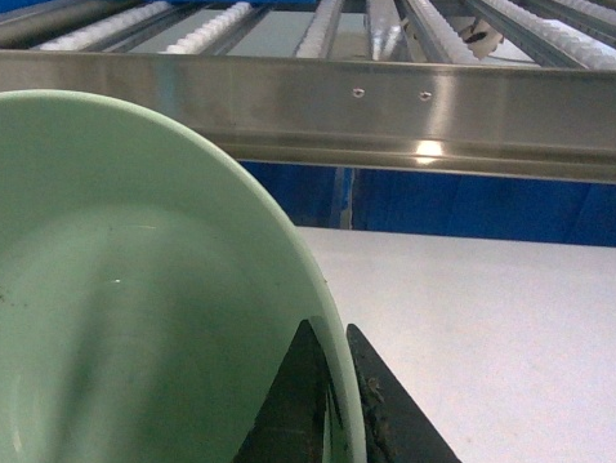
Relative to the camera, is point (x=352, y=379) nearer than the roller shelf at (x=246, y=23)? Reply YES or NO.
YES

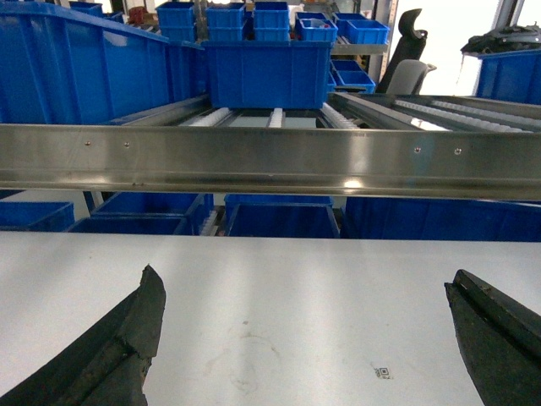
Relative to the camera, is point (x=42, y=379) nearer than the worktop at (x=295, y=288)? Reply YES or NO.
YES

